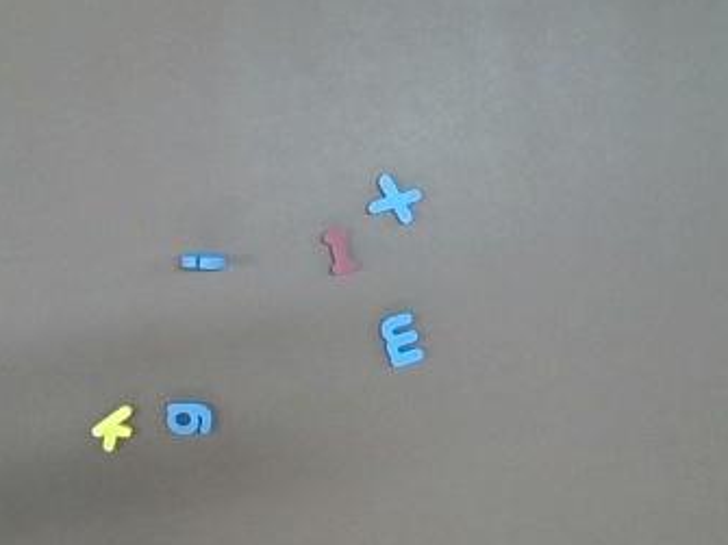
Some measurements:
<question>How far away from the viewer does the spot at pixel column 14, row 133 sit? A rough figure will do.</question>
<answer>0.59 m.</answer>
<question>Depth of the spot at pixel column 696, row 515 from the viewer? A rough figure will do.</question>
<answer>0.64 m.</answer>
<question>Say how far the spot at pixel column 550, row 203 is from the spot at pixel column 696, row 515. A rough figure will do.</question>
<answer>0.26 m.</answer>
<question>Tell me how far into the scene the spot at pixel column 550, row 203 sits, measured from the camera. A rough figure will do.</question>
<answer>0.62 m.</answer>
<question>How far is the spot at pixel column 237, row 255 from me, looking through this camera? A rough figure will do.</question>
<answer>0.60 m.</answer>
<question>Depth of the spot at pixel column 51, row 66 from the viewer? A rough figure will do.</question>
<answer>0.58 m.</answer>
